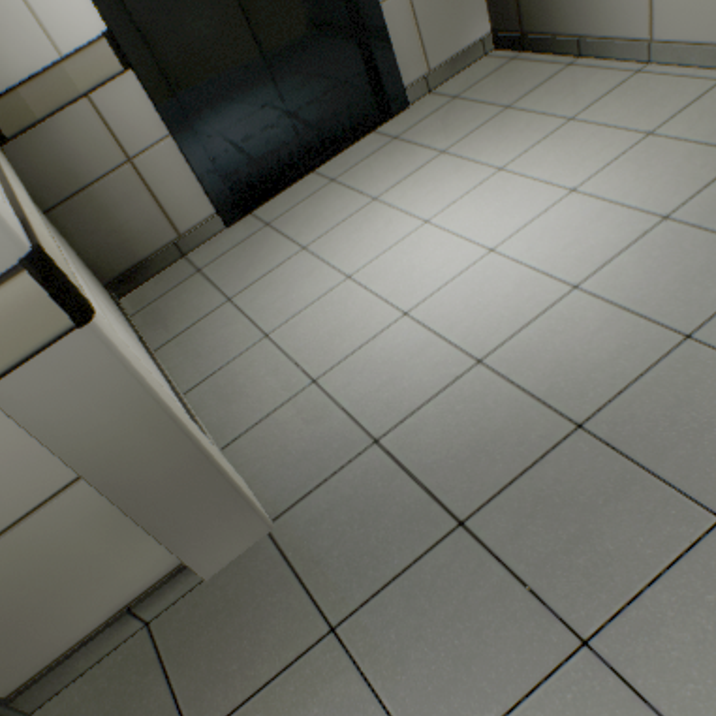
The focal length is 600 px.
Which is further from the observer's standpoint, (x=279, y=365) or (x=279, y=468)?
(x=279, y=365)

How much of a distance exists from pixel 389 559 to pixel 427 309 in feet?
3.92

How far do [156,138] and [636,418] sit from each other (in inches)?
118

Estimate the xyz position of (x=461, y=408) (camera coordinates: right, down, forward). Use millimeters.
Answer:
(375, 193, 2147)

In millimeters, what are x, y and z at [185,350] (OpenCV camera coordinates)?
(-875, -18, 3122)

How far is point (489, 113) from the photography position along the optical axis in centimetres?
378

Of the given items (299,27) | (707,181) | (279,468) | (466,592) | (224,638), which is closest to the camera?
(466,592)

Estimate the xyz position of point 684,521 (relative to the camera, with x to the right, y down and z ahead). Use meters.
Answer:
(0.89, 0.45, 1.55)

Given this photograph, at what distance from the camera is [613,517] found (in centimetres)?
163

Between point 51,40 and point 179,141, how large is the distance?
72 cm

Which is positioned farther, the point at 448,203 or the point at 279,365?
the point at 448,203

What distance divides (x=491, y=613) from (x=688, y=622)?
19.0 inches

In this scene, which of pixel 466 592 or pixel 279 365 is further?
pixel 279 365

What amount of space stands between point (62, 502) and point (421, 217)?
2.24 meters

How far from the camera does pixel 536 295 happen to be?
2.44 m

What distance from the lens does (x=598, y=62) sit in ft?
12.3

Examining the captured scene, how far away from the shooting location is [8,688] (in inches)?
70.6

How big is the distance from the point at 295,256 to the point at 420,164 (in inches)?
36.5

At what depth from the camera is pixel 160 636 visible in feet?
6.22

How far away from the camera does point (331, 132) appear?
167 inches

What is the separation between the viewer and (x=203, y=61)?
12.1ft

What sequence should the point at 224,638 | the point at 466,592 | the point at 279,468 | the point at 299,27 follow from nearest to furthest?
the point at 466,592
the point at 224,638
the point at 279,468
the point at 299,27

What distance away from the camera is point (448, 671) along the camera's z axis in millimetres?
1483
